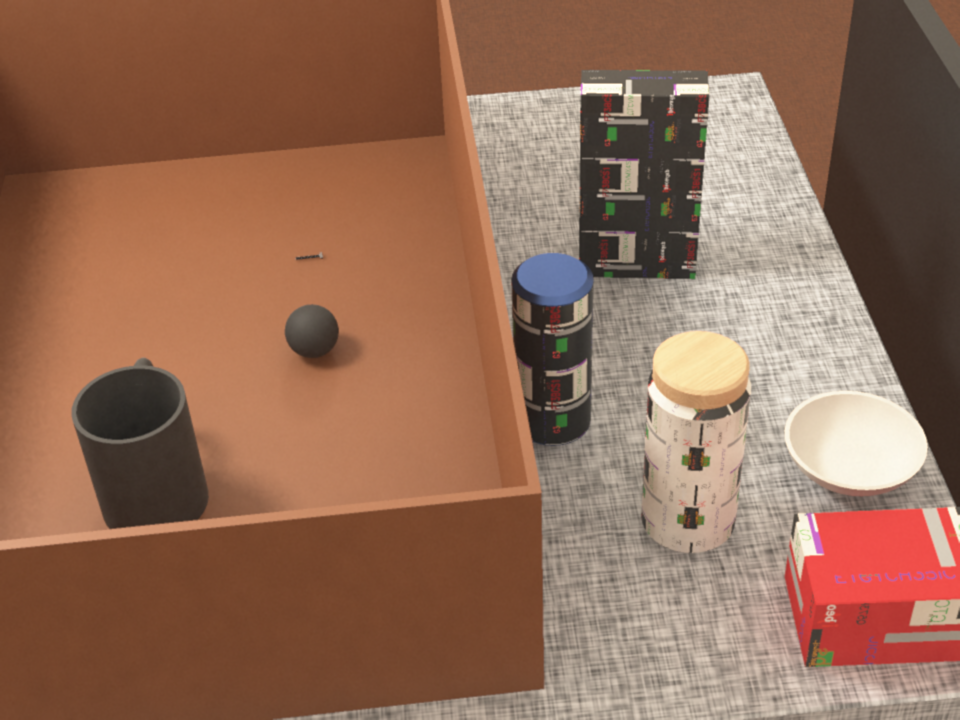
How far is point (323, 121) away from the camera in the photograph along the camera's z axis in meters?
1.28

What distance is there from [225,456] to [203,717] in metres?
0.22

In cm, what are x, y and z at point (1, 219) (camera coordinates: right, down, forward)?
(-40.4, -11.9, 123.0)

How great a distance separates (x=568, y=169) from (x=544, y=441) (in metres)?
0.34

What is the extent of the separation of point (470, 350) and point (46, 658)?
1.334 ft

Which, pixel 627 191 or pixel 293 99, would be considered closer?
pixel 627 191

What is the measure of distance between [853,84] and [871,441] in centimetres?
48.5

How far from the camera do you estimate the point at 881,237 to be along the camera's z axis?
1.32 m

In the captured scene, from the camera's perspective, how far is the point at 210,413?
1.04m

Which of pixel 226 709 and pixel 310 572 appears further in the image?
pixel 226 709

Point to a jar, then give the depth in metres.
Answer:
[695,440], 0.860 metres

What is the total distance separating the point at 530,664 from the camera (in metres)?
0.84

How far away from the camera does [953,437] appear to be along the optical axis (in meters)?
1.18

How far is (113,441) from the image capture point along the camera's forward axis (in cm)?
89.5

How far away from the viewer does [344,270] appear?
1.16 metres

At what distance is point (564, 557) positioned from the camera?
3.071 ft

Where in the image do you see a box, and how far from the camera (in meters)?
(641, 171), 1.076 meters

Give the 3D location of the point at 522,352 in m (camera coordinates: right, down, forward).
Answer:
(0.028, -0.005, 0.960)

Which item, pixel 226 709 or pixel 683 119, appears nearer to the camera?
pixel 226 709
